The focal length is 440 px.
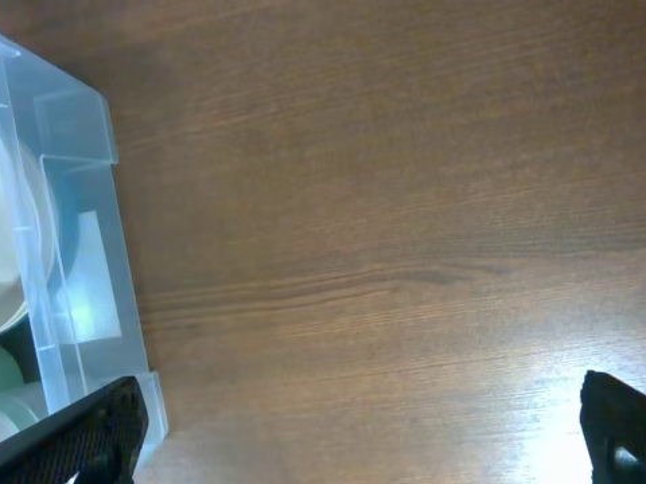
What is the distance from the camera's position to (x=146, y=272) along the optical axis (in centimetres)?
43.2

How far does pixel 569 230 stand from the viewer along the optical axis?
0.359m

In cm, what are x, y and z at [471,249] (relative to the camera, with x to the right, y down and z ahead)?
(13.1, 0.6, 37.5)

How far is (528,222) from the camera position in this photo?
365 millimetres

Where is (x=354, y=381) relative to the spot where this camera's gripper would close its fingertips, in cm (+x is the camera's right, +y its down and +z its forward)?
(2.3, 9.3, 30.6)

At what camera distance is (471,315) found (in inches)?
14.89

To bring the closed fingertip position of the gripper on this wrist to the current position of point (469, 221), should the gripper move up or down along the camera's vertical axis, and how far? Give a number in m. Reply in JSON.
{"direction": "up", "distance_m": 0.053}

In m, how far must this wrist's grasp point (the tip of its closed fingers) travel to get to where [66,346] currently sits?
0.296

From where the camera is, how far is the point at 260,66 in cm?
40.2

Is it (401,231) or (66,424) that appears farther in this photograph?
(401,231)

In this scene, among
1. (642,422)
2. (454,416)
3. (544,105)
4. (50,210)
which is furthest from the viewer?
(454,416)

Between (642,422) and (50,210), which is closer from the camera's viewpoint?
(642,422)

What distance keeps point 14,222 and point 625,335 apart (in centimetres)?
47.3

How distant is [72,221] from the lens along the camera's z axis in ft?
1.404

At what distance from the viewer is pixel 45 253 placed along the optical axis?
0.313 metres

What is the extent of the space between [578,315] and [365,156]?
0.231m

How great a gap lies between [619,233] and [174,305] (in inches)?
16.02

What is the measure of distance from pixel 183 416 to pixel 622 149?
1.532ft

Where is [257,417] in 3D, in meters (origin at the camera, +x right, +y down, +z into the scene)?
(-0.061, 0.167, 0.419)

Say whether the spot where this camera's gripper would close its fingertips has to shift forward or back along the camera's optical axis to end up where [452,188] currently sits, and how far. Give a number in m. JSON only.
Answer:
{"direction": "forward", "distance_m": 0.281}

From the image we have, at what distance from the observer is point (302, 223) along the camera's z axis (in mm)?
402

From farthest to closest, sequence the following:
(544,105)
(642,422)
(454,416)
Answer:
1. (454,416)
2. (544,105)
3. (642,422)

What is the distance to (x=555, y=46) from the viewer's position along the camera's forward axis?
0.354 m

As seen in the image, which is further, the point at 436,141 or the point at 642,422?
the point at 436,141

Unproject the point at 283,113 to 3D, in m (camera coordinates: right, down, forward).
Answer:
(-0.035, -0.117, 0.400)

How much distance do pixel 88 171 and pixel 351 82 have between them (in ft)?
0.851

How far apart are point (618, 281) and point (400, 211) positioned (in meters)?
0.195
